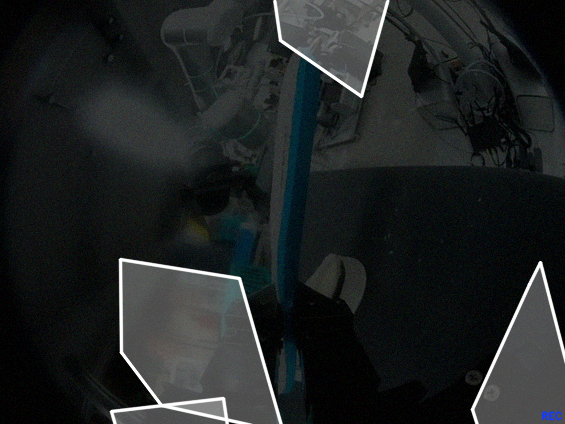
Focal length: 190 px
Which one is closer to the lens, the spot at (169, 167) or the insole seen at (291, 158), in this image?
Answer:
insole seen at (291, 158)
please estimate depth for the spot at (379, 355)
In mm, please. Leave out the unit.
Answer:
174
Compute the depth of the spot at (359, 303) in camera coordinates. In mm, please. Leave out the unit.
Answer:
248
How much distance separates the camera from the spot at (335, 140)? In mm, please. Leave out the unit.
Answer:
1927
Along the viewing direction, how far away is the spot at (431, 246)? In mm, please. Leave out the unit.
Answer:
164
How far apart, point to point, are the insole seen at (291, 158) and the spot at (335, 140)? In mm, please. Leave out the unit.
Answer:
2120
